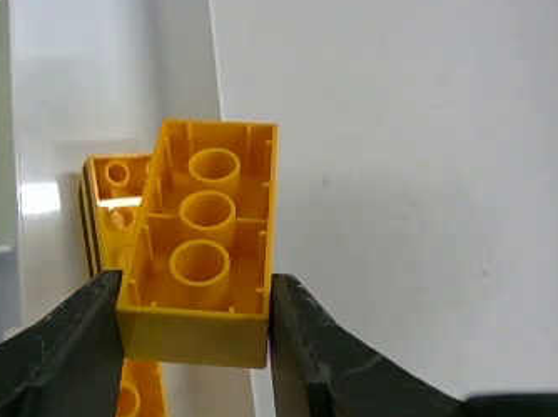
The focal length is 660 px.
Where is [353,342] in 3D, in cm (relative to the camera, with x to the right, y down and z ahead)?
(1.1, 2.1, 10.2)

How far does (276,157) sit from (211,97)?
74 mm

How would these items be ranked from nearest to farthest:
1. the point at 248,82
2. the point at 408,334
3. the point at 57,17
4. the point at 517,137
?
the point at 57,17 < the point at 248,82 < the point at 408,334 < the point at 517,137

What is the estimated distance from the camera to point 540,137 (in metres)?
0.444

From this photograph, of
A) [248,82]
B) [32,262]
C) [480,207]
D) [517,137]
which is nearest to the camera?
[32,262]

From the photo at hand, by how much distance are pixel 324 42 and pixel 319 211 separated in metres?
0.087

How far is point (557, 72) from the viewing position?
1.541 feet

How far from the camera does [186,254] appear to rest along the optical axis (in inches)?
5.80

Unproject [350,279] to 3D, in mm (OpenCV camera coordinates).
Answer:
(34, 34, 320)

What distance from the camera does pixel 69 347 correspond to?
0.314ft

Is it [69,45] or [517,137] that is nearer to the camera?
[69,45]

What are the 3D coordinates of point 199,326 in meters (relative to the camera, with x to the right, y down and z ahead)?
(-0.017, 0.024, 0.134)

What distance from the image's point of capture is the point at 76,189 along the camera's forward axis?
0.239 m

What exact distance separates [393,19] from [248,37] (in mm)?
105

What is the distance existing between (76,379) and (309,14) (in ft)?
0.885

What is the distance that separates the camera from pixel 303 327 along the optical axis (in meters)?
0.108

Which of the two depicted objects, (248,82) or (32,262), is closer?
(32,262)

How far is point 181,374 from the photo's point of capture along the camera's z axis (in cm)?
24.9

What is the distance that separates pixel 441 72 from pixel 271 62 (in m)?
0.127

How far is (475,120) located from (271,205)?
277 millimetres

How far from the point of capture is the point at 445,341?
356 millimetres

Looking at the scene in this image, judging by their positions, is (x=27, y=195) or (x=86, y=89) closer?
(x=27, y=195)

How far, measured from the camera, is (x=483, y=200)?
0.395 meters
